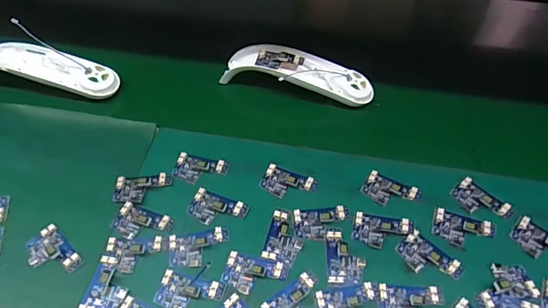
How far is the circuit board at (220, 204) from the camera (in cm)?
42.0
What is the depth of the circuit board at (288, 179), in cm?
43.9
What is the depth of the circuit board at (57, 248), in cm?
38.9
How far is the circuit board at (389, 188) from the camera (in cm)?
43.1
